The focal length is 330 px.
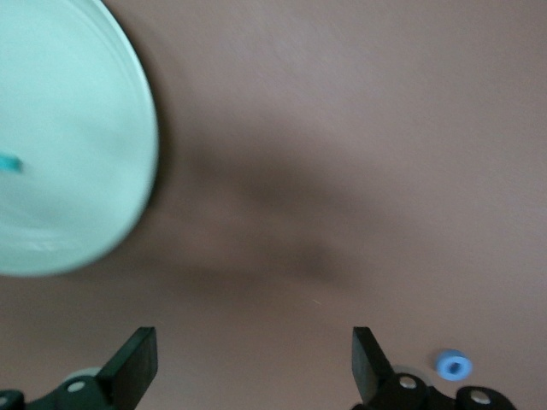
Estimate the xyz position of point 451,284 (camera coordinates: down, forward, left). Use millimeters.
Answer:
(57, 248, -132)

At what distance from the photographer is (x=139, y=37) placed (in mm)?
201

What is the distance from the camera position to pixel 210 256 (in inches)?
9.63

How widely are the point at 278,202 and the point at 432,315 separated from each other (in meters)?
0.151

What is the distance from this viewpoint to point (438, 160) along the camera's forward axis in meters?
0.220

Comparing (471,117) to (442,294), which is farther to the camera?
(442,294)

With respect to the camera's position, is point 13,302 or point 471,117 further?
point 13,302

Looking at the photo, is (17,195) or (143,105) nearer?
(143,105)

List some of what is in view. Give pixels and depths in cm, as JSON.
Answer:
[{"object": "green plate", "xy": [68, 137], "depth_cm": 21.5}]

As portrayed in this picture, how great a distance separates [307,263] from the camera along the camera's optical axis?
245 millimetres

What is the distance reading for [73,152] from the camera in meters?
0.217

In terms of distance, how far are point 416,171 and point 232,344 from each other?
19.4cm

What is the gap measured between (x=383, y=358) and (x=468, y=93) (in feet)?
0.575

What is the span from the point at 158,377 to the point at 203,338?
0.058 meters

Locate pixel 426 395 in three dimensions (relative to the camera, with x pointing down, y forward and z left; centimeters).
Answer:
(5.6, 9.8, -4.5)

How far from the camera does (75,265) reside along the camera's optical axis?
0.731 feet

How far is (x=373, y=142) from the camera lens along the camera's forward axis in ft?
0.714

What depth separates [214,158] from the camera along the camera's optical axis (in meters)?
0.223
